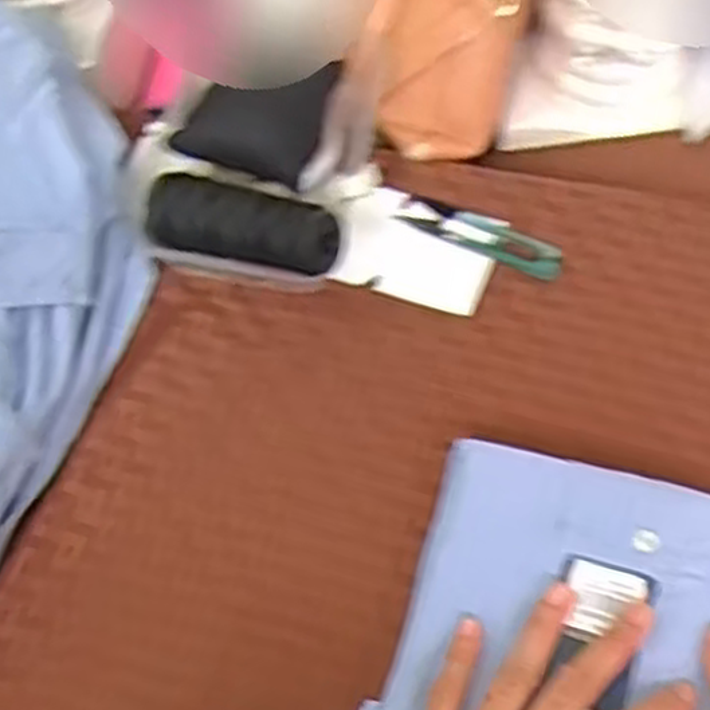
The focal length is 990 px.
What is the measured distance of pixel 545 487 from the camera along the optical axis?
47.4cm

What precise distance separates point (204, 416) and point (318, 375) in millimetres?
66

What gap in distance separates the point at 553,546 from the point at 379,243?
0.23m

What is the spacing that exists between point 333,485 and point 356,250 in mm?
156

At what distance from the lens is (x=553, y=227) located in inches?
23.74

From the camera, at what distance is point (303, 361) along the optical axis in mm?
564

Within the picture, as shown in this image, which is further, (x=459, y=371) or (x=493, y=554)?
(x=459, y=371)

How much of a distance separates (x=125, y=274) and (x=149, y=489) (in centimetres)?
13.0

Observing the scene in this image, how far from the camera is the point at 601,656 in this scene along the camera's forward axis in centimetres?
42.0

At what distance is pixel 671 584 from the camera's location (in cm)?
44.4

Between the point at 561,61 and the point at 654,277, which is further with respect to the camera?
the point at 561,61

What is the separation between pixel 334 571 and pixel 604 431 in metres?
0.17

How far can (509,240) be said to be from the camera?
599 millimetres

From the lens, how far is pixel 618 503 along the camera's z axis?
0.47m

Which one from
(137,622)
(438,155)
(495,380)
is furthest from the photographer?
(438,155)

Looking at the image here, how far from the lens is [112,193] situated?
0.59 metres

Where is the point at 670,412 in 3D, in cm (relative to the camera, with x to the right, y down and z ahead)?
(17.3, 3.2, 53.2)

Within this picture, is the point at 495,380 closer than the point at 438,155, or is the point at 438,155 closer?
the point at 495,380

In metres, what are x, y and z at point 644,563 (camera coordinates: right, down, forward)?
(0.137, 0.098, 0.450)

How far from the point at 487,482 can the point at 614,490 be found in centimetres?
6.2

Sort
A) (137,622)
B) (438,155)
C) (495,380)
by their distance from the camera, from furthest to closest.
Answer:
1. (438,155)
2. (495,380)
3. (137,622)

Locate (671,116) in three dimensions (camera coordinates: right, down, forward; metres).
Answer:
(0.205, -0.151, 0.654)

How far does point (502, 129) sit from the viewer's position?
0.69m
